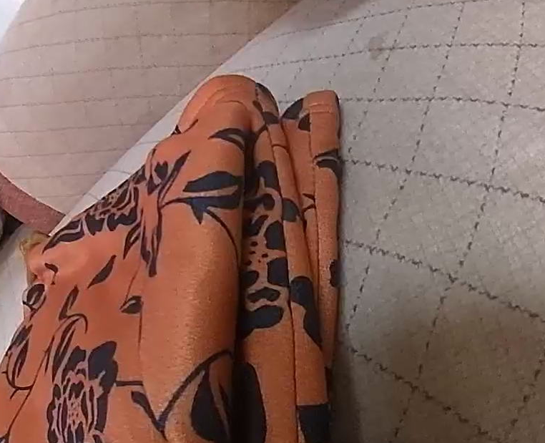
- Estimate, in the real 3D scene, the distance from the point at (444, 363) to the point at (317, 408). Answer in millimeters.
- 40 millimeters
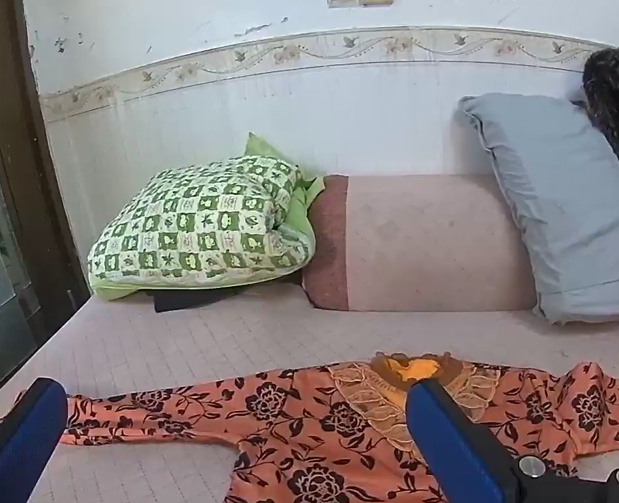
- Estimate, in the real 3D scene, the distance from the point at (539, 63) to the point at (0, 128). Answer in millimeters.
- 1603 millimeters
